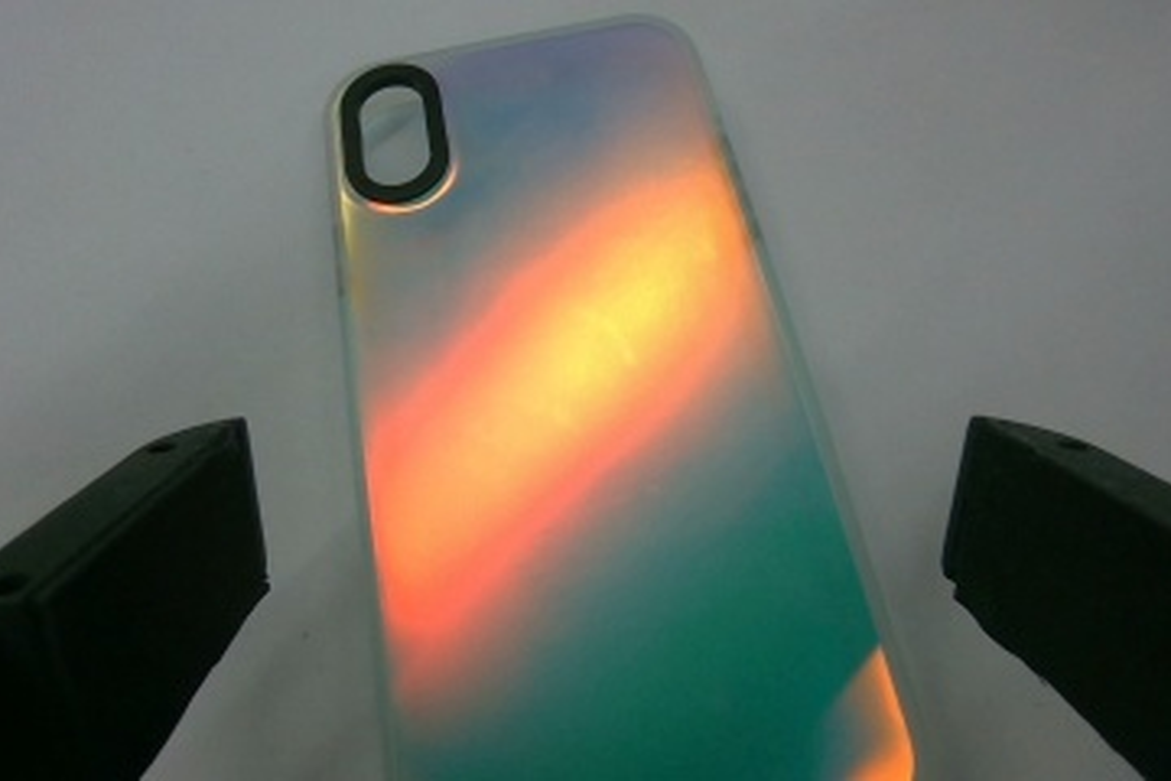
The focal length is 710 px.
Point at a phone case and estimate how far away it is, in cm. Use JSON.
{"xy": [629, 632], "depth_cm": 11.2}
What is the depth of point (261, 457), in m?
0.13
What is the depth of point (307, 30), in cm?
16.3
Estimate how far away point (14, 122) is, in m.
0.16
